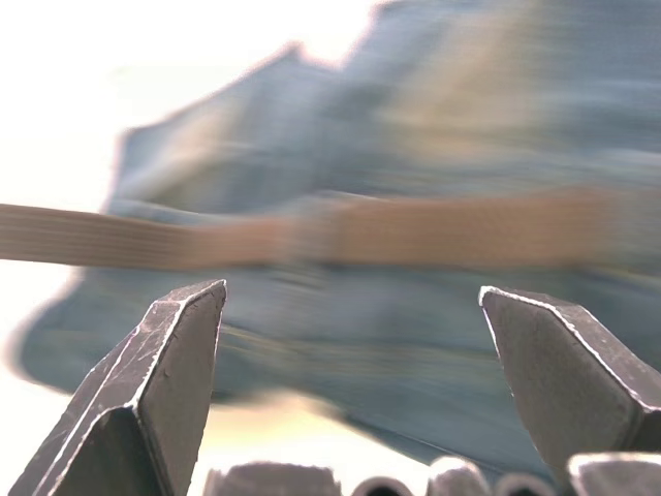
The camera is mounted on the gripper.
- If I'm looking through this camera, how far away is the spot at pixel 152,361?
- 2.6 in
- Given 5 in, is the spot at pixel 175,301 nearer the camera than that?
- Yes
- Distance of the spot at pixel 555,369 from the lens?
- 3.0 in
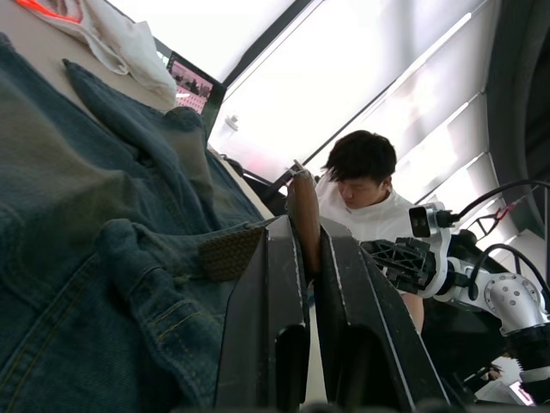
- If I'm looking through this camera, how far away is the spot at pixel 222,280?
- 10.0 in
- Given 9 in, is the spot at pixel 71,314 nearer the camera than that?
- Yes
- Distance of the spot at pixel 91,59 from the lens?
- 19.3 in
